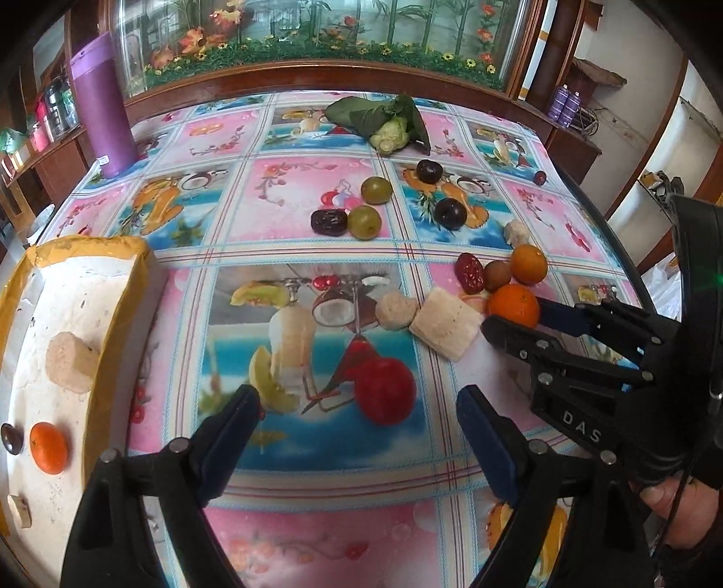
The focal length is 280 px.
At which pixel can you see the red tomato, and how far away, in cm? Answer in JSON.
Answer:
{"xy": [384, 391], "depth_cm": 11.9}

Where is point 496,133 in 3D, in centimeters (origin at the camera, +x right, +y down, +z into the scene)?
(22.6, -28.8, 33.9)

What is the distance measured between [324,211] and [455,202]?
10.4 centimetres

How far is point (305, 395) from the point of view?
137 millimetres

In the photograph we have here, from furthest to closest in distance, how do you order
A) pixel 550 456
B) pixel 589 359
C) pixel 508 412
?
pixel 508 412 → pixel 589 359 → pixel 550 456

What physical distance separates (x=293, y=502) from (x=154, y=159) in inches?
15.81

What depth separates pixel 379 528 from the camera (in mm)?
105

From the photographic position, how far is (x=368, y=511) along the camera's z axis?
0.358ft

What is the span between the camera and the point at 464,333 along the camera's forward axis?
13.5cm

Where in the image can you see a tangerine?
(49, 447)

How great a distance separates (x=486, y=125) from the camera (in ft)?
1.124

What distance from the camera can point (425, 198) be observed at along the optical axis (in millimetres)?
235

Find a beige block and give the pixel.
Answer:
(70, 369)

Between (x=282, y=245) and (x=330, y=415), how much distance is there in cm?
11.9

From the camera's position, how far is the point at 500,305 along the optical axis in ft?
0.516

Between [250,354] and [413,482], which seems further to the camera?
[250,354]

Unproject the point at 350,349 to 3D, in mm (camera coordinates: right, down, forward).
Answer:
(-3, 21, 153)

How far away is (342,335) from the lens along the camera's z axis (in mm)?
157

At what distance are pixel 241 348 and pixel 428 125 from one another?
37.5 cm

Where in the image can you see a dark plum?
[11,438]

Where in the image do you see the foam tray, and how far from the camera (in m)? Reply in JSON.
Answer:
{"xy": [135, 289], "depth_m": 0.120}

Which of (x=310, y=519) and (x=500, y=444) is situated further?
(x=310, y=519)
